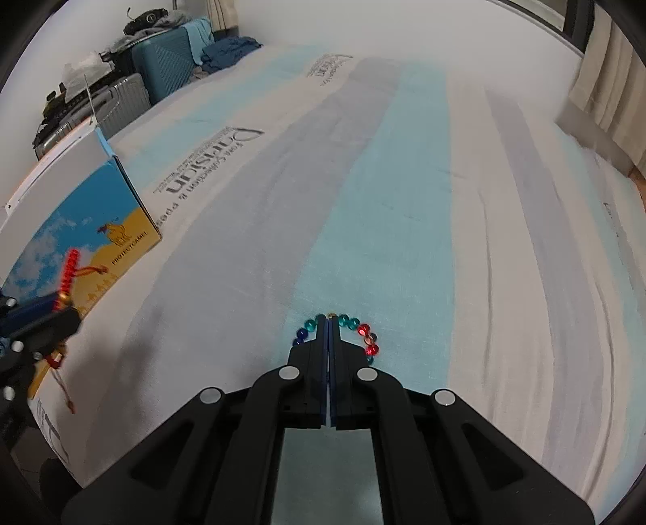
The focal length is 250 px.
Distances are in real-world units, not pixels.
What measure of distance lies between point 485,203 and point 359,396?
353 millimetres

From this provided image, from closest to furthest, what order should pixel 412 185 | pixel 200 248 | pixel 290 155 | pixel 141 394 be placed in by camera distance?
pixel 141 394 < pixel 200 248 < pixel 412 185 < pixel 290 155

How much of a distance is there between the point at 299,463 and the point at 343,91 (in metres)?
0.694

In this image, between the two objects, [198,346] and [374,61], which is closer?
[198,346]

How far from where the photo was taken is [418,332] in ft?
0.653

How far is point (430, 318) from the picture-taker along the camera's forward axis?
0.207m

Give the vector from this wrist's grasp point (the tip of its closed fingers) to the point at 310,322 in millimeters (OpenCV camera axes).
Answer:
(-16, 12, 71)

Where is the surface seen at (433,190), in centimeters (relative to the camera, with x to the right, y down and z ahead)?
(14.4, -10.1, 31.4)

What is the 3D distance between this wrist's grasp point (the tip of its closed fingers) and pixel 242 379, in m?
0.097

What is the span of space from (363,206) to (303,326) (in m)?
0.156

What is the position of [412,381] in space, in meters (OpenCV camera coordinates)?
(0.067, 0.095, 0.175)

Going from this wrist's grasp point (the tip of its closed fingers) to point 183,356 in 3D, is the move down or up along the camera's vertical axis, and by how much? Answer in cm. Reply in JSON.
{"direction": "down", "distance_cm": 4.2}

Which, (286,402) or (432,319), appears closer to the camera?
(286,402)

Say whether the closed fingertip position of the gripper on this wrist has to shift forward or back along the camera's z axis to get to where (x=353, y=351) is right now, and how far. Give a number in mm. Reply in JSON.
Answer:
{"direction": "back", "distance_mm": 34}

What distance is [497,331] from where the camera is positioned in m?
0.198

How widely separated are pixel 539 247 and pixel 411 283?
242 mm

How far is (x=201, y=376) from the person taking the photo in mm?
166

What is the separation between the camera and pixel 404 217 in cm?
27.8

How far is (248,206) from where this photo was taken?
27.4 cm

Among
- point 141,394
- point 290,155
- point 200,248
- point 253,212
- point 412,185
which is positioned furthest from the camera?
point 290,155

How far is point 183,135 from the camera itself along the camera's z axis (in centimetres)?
39.4

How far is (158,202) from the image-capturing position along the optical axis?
0.908 feet

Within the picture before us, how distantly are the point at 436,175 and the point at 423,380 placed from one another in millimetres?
291

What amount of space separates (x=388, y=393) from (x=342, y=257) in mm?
180

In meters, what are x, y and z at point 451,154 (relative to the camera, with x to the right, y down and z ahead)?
(0.219, -0.193, 0.377)

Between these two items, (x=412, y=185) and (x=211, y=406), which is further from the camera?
(x=412, y=185)

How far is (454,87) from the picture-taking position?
578mm
